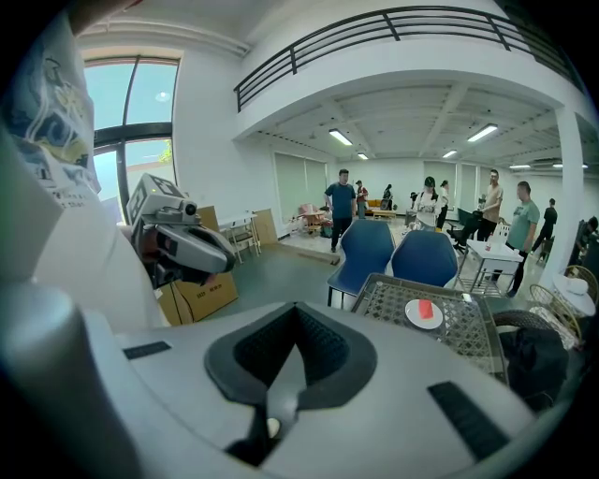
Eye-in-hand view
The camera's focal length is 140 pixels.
camera distance point (257, 204) minus point (248, 111) ... 4.7 ft.
farther of point (404, 243) and point (325, 225) ... Point (325, 225).
depth reading for point (241, 110) ... 7.1 ft.
lens-to-point (277, 195) distance ... 13.0 ft.
